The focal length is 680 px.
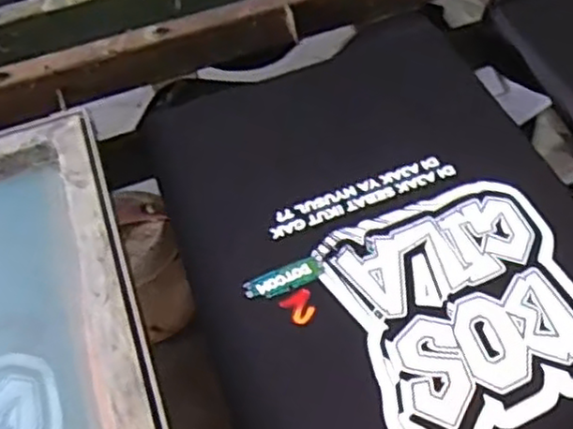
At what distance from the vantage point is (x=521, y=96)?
1252 mm

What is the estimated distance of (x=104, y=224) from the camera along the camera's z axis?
2.414ft

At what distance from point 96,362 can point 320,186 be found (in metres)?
0.28

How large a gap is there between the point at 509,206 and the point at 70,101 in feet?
1.80

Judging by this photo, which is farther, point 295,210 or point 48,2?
point 48,2

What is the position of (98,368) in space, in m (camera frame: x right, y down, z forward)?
(-0.161, 0.138, 0.632)

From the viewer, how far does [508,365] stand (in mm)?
574

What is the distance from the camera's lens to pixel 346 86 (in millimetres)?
845

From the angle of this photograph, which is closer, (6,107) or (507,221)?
(507,221)

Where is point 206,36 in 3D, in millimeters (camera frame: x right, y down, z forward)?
(-93, -223, 914)

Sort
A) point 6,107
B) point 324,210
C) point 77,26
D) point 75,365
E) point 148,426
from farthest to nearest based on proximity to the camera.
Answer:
1. point 77,26
2. point 6,107
3. point 324,210
4. point 75,365
5. point 148,426

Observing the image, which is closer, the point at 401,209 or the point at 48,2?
the point at 401,209

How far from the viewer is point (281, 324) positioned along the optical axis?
645mm

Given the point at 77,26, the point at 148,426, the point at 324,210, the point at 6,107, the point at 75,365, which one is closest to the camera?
the point at 148,426

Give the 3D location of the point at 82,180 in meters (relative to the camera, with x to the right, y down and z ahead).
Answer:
(-0.206, -0.033, 0.770)

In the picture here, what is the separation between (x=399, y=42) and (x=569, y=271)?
39.4cm

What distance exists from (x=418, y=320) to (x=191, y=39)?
49.7cm

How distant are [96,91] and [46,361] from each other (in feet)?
1.25

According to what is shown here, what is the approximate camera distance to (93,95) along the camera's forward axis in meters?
0.92

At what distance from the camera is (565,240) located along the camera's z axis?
2.107 ft

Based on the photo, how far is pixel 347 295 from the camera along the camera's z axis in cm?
65.6

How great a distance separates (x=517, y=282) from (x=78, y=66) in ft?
1.96

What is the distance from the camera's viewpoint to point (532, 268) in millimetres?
634
